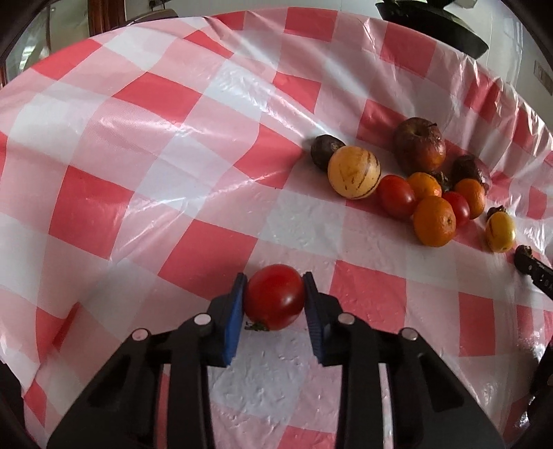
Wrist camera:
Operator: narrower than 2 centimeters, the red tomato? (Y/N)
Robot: N
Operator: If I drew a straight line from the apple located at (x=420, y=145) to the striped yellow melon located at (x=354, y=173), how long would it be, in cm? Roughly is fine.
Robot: 10 centimeters
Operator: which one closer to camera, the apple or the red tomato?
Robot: the red tomato
